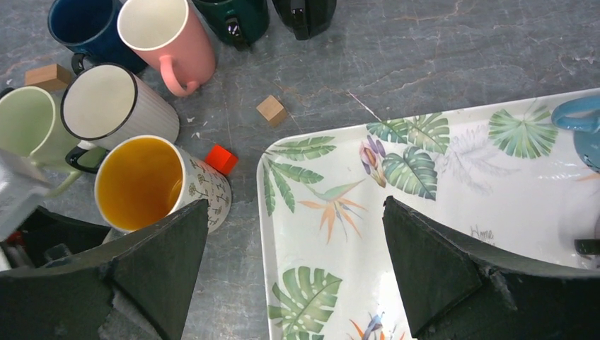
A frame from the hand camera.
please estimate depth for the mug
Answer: 32.0cm
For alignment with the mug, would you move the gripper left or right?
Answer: Left
